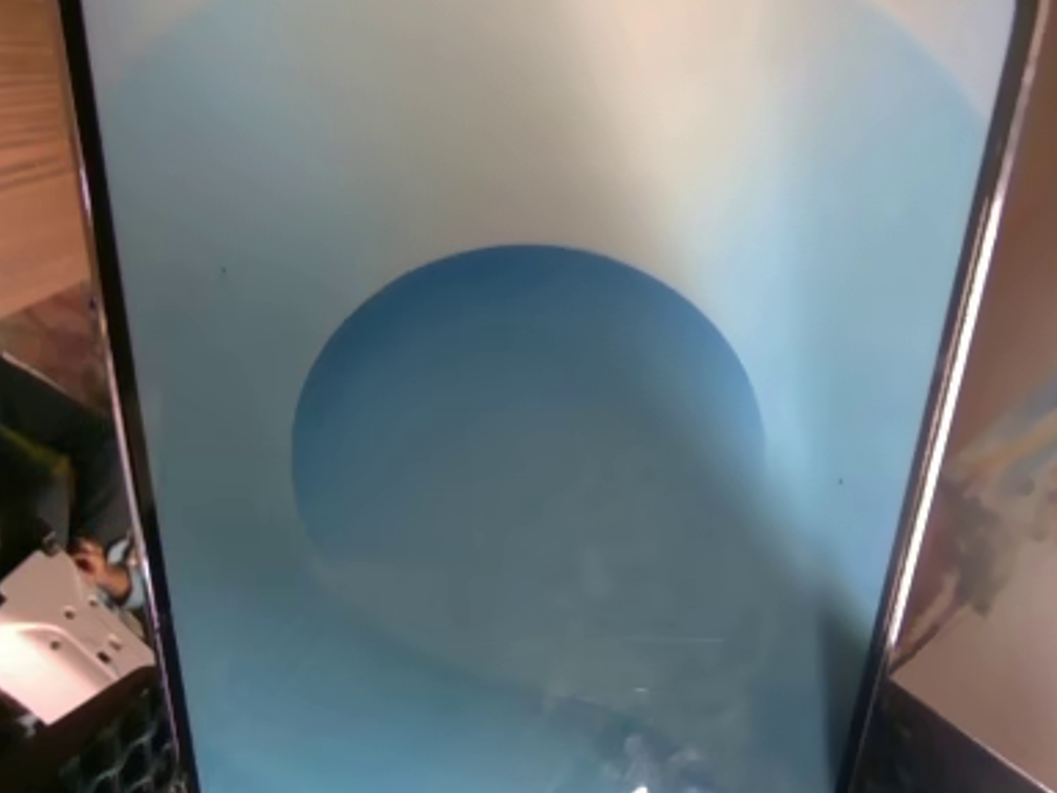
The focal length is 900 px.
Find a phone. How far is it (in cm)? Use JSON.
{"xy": [540, 161], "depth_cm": 6.8}
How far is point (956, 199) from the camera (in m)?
0.069
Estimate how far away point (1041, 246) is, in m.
0.837
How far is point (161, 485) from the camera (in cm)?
7.9
